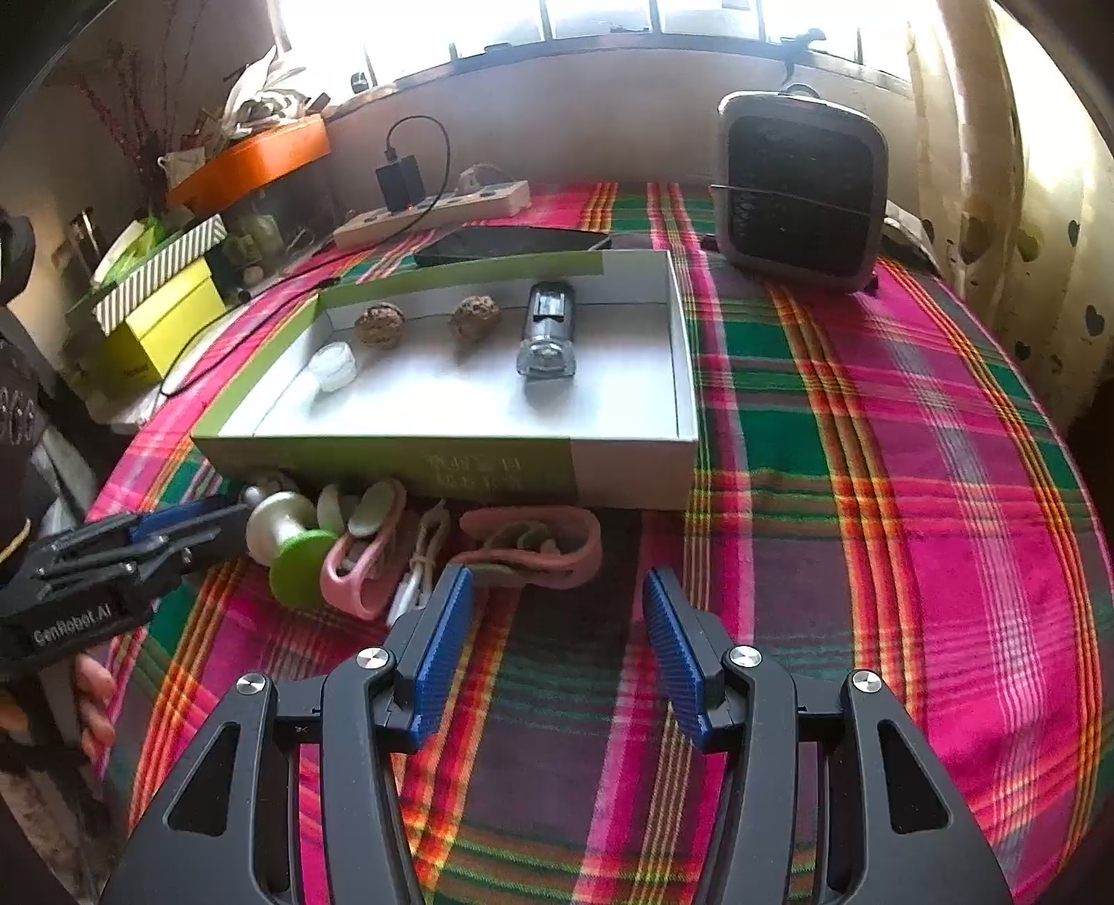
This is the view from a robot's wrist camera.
lens-to-open green-and-white box distance (cm) ... 13.1
camera range to the white jar (cm) ... 21.6
required jaw opening for the black flashlight (cm) ... 2.3
shallower of the plaid cloth and the small heater ... plaid cloth
